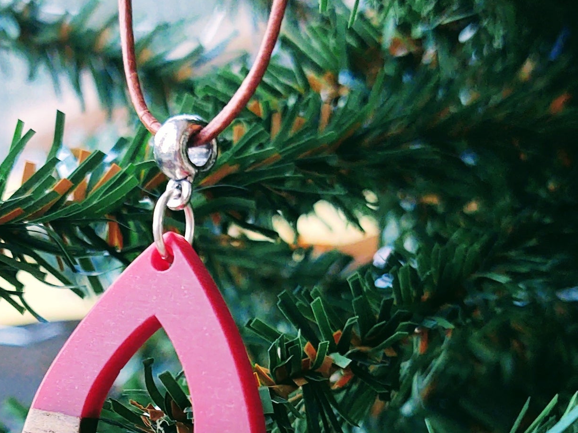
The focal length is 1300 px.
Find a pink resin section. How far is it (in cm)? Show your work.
Pixel: (184, 330)
Edge pixels: (79, 326), (251, 371)
Size in pixels = sqrt((251 - 79)**2 + (371 - 326)**2) = 178 px
True size ~ 1.6 cm
Depth = focal length * true size / size in pixels = 1300 * 1.6 / 178 = 11.7 cm
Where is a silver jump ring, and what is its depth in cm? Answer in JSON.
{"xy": [160, 220], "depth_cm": 12.1}
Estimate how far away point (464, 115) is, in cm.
14.0
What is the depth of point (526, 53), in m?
0.149
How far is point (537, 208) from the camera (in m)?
0.149
